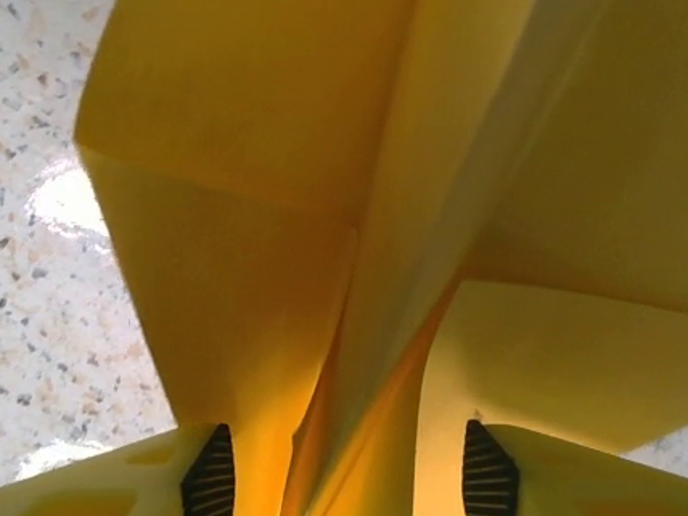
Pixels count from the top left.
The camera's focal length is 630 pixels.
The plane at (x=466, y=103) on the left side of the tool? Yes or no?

No

